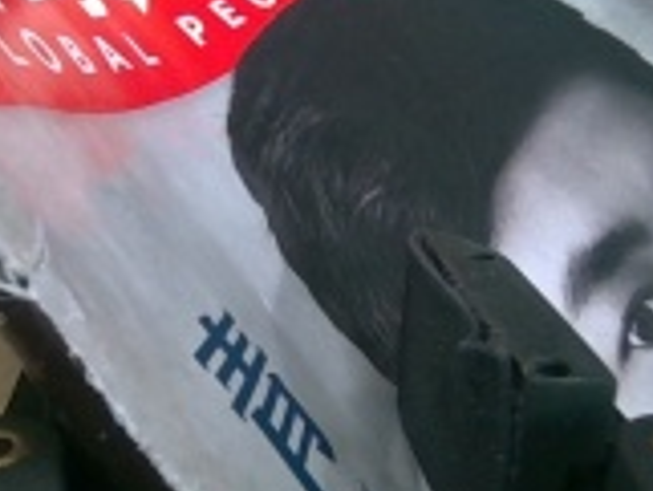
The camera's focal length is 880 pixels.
Query: The spot at pixel 188,399 is how far from the camera in millimeters?
Result: 72
Query: Between the cover at 148,213 and the spot at pixel 488,229, which is further from where the shot was taken?
Result: spot at pixel 488,229
Query: What distance is the spot at pixel 310,6 from the camera at in millimeters?
Result: 149
Query: Estimate how far from the lens the spot at pixel 606,480 is. In millimeters, please.
Result: 74
Query: Determine whether the spot at pixel 626,468 is located at a distance greater than 200 mm from the camera.
Result: no
